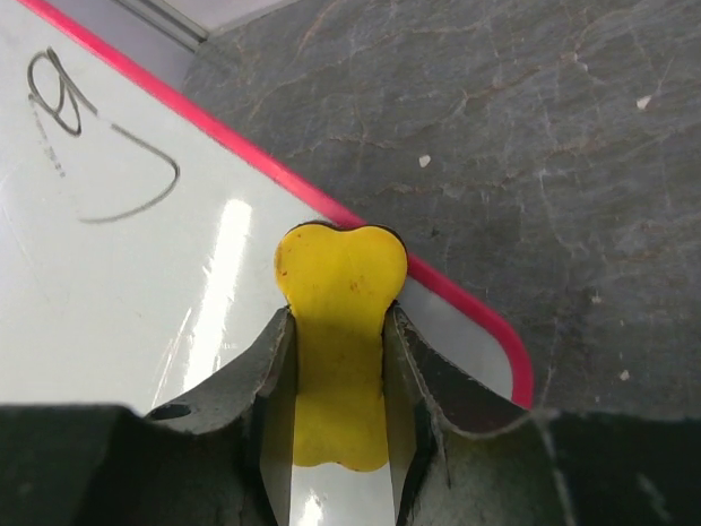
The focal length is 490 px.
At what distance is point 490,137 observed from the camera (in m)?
0.218

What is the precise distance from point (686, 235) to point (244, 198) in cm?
13.9

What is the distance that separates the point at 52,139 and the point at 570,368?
0.648 ft

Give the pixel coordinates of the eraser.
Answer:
[340, 296]

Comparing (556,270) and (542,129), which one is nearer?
(556,270)

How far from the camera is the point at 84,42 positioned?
173mm

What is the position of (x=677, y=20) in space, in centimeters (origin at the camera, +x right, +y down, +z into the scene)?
(11.7, -8.7, 17.4)

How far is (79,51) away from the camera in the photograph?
0.173 metres

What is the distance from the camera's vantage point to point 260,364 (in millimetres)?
98

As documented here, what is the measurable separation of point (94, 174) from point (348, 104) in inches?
7.08

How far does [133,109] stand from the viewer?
168mm

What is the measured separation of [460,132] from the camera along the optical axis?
232 millimetres

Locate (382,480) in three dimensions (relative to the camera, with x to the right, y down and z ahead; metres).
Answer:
(0.010, 0.070, 0.157)

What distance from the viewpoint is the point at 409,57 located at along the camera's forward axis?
0.926ft

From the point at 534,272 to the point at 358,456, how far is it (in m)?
0.094

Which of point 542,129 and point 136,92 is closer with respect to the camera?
point 136,92

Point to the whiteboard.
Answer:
(42,274)

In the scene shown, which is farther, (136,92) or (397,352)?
(136,92)

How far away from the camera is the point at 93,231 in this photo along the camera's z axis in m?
0.173
